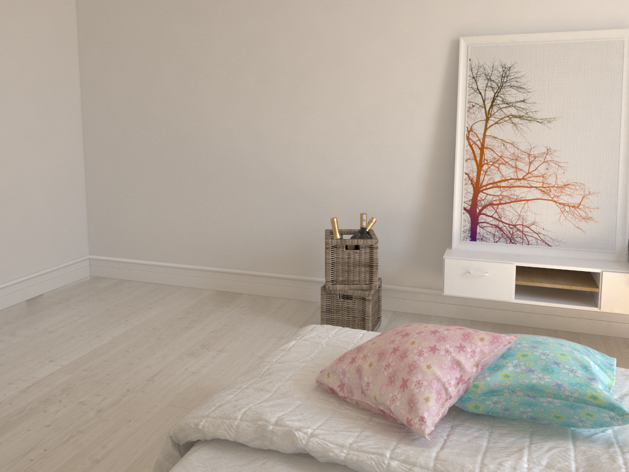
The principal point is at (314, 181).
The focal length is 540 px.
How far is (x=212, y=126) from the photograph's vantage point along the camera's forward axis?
3.58m

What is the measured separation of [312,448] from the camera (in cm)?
106

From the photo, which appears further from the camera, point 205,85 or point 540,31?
point 205,85

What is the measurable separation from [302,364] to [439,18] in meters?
2.22

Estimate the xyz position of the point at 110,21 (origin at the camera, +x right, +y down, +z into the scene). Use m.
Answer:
(-1.41, -1.10, 3.75)

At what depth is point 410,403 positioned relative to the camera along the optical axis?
3.66 ft

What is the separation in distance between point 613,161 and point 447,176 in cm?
84

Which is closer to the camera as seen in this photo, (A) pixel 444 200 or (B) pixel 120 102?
(A) pixel 444 200

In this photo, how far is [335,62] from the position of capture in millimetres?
3254

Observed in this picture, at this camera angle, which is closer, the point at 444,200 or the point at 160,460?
the point at 160,460

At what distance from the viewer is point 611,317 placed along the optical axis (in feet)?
9.52

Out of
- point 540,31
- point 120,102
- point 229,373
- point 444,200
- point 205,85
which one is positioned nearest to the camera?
point 229,373

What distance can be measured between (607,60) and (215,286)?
270 centimetres

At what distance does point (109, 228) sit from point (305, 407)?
3108 millimetres

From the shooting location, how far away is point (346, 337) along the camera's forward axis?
1.64 m

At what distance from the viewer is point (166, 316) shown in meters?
3.22

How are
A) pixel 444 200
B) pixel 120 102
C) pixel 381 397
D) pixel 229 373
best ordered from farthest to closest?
pixel 120 102 > pixel 444 200 > pixel 229 373 > pixel 381 397

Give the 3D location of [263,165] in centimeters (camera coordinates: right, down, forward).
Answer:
(-33, -11, 349)

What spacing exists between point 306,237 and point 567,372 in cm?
235

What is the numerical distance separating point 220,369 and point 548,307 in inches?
71.1

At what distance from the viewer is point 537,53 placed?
2.85m

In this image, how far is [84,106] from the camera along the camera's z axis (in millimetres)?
3902

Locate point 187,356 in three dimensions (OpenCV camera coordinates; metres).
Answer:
(-0.63, 0.86, 2.68)
